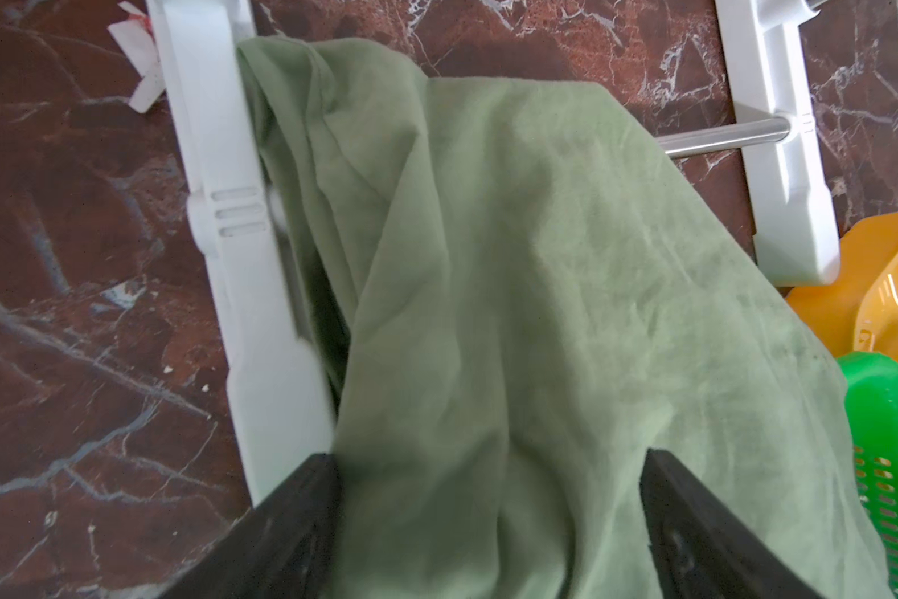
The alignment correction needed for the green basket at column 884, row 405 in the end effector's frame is 23.2 cm right and 8.7 cm down.
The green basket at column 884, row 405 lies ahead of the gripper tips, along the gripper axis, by 10.0 cm.
